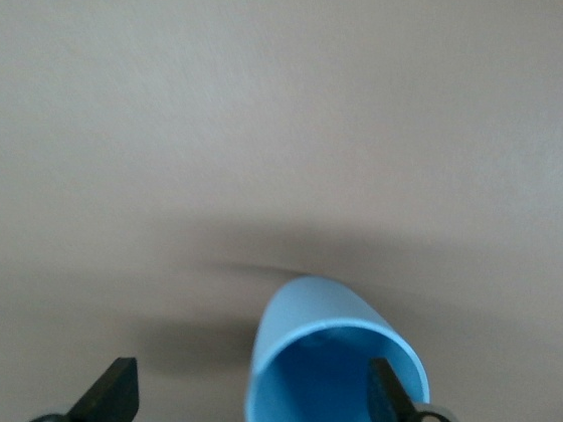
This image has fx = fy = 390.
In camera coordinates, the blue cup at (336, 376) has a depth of 9.5 inches.
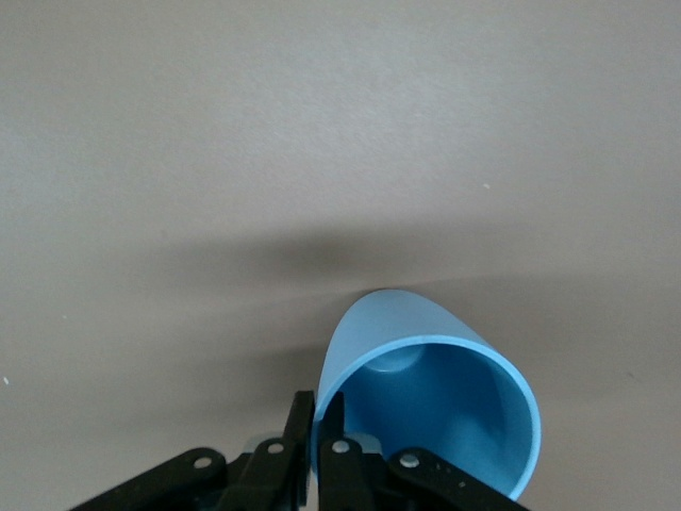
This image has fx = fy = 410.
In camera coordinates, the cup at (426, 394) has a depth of 8.7 inches.
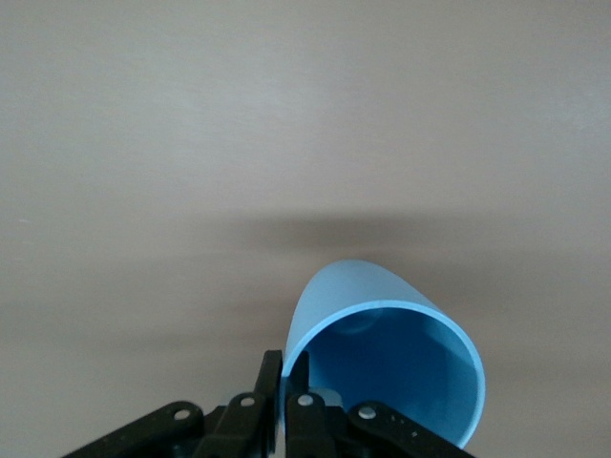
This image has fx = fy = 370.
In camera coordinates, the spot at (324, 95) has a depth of 11.7 inches.
